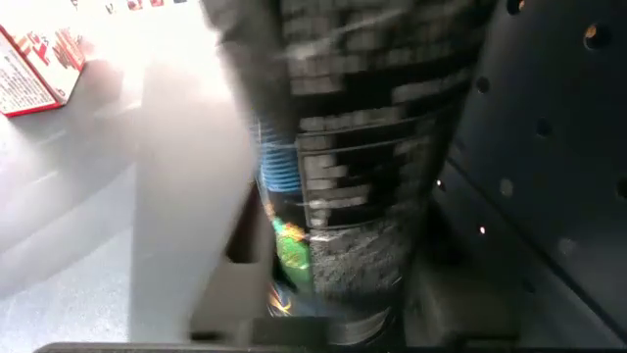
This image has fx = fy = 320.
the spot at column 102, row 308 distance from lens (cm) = 17.3
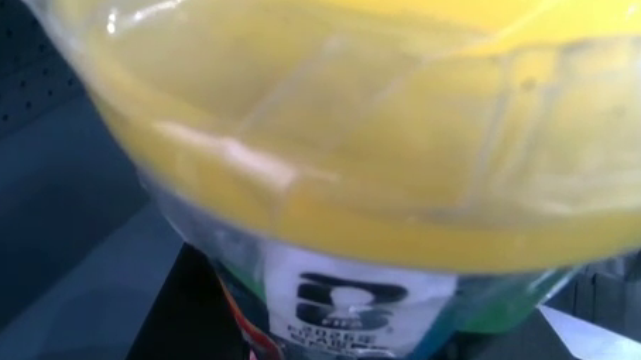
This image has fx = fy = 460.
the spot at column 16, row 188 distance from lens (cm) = 35.7
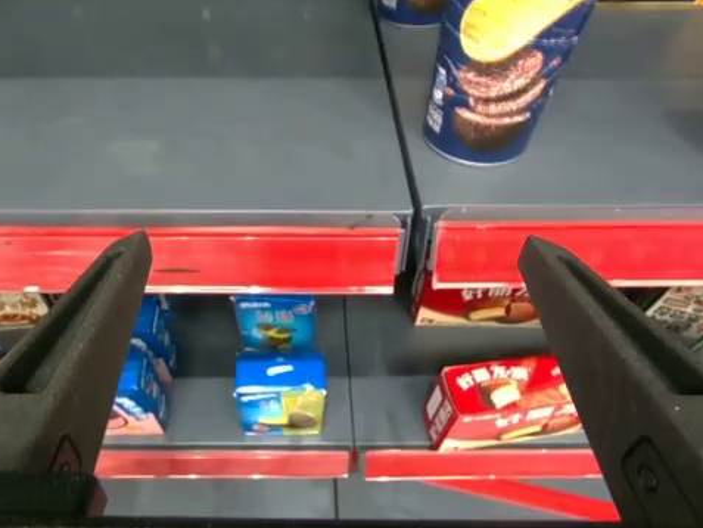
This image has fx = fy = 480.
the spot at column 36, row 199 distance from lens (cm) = 25.6
